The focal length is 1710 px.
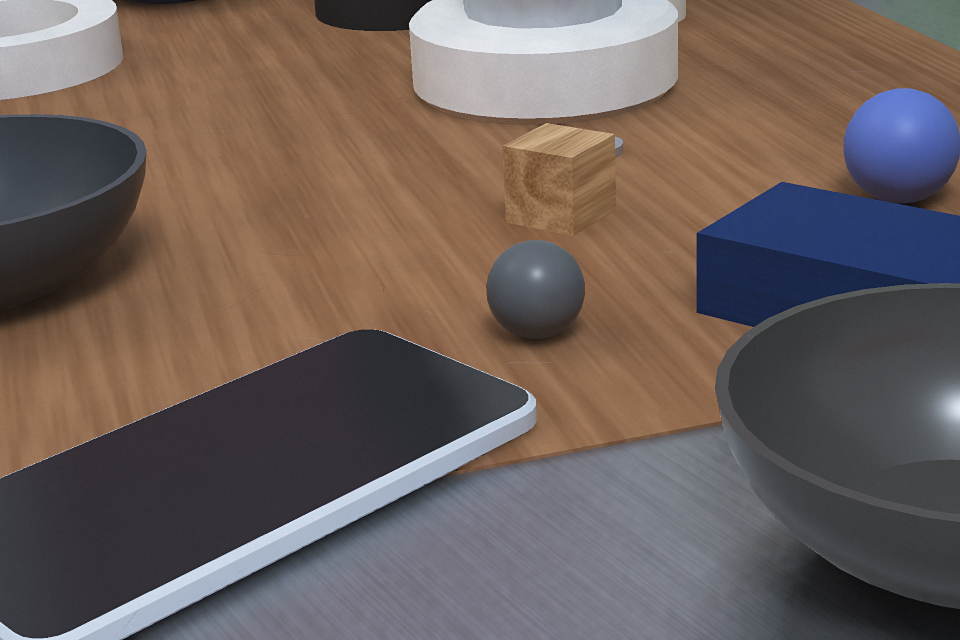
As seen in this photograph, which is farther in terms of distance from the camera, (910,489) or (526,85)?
(526,85)

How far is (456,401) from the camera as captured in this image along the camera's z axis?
460 mm

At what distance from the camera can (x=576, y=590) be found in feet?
1.282

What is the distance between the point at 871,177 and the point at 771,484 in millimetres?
248

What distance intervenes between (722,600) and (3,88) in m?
0.503

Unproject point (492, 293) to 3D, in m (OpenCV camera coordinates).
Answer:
(0.004, -0.008, 0.503)

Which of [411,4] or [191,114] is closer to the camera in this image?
[191,114]

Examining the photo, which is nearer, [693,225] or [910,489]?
[910,489]

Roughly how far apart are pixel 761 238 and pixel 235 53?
1.291 feet

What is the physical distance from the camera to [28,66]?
2.538ft

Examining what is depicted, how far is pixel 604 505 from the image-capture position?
42.5cm

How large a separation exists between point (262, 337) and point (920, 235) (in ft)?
0.655

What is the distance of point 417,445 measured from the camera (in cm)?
43.8

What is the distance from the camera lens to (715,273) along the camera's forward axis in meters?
0.514

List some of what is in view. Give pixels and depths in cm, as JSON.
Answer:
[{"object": "ball", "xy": [535, 289], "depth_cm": 49.5}]

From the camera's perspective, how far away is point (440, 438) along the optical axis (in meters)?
0.441

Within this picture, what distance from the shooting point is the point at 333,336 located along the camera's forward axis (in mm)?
522

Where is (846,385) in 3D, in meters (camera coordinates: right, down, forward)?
(0.093, 0.017, 0.433)
